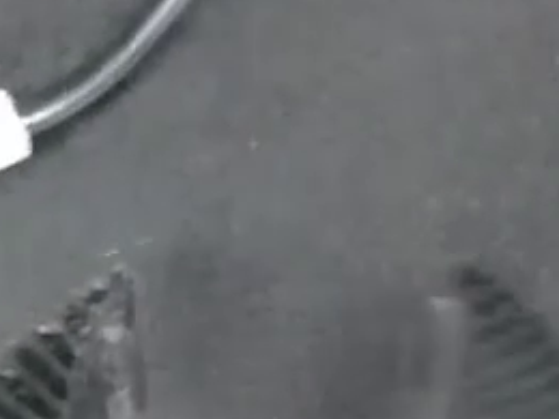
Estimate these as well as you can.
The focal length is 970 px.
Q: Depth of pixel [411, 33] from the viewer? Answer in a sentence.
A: The depth of pixel [411, 33] is 129 millimetres.
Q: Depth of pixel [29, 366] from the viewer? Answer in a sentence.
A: The depth of pixel [29, 366] is 106 millimetres.
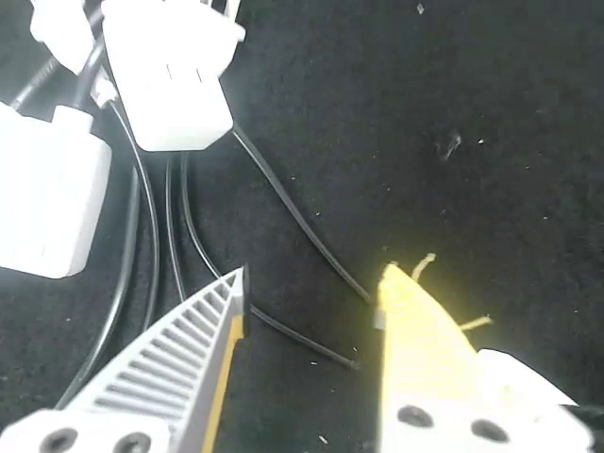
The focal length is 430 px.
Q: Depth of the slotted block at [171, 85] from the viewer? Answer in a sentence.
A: The depth of the slotted block at [171, 85] is 143 millimetres.
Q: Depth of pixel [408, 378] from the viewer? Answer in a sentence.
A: The depth of pixel [408, 378] is 85 millimetres.
